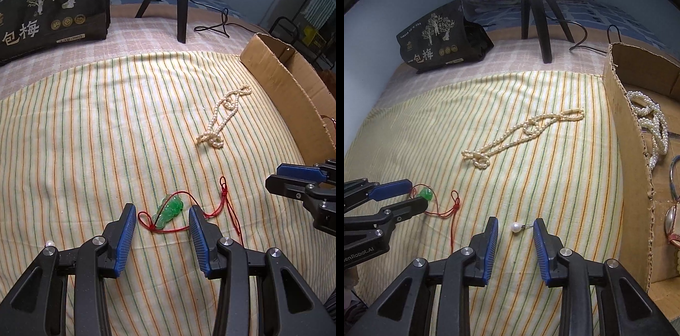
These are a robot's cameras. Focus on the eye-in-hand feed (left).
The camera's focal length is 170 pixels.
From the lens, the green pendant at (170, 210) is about 5 in away.
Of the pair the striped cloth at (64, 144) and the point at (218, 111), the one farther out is the point at (218, 111).
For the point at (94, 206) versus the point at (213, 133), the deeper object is the point at (213, 133).
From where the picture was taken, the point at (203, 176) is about 6 in away.
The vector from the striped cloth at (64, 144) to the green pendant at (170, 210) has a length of 4 in.
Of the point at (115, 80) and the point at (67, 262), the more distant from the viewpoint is the point at (115, 80).
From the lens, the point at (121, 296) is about 4 in away.
